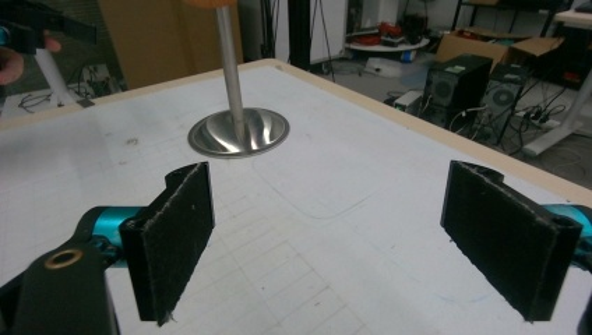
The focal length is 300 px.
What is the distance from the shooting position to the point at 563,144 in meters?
1.520

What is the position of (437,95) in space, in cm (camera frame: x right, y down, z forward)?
(72.7, -36.6, 154.8)

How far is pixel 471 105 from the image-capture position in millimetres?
1646

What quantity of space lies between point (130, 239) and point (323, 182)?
0.292 m

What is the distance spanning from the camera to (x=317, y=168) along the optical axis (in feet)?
1.209

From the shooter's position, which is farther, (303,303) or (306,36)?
(306,36)

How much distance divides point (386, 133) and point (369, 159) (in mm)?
75

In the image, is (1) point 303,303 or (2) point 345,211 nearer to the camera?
(1) point 303,303

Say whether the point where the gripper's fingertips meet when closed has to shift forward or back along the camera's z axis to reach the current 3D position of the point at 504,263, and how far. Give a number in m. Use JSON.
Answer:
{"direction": "back", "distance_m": 0.039}

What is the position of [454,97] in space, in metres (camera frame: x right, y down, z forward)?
(0.787, -0.348, 1.498)

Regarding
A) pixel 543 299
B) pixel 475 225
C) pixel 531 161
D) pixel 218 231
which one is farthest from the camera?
pixel 531 161

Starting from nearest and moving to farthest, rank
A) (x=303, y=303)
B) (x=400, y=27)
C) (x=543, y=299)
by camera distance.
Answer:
1. (x=543, y=299)
2. (x=303, y=303)
3. (x=400, y=27)

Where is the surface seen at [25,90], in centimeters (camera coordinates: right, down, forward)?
(-192.6, -55.0, 215.0)

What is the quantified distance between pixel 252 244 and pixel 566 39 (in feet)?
8.957

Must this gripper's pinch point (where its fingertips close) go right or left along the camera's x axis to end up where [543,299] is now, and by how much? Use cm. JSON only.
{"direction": "right", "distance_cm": 4.4}

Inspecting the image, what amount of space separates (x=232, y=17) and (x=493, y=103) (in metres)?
1.544

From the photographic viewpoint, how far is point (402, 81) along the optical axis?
7.694ft

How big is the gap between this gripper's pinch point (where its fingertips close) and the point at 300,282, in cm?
15.6

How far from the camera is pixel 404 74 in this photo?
2.474 m

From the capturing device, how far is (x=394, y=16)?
2.831m

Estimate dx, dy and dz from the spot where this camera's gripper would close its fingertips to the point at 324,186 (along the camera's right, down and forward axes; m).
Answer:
(0.023, 0.015, 0.228)

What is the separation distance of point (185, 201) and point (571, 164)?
184.3 centimetres

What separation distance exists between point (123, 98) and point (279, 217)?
0.496 metres

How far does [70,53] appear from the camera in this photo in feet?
7.080

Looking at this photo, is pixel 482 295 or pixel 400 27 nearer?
pixel 482 295

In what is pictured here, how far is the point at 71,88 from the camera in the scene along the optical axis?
203.6 cm

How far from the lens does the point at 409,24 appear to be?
2934 mm
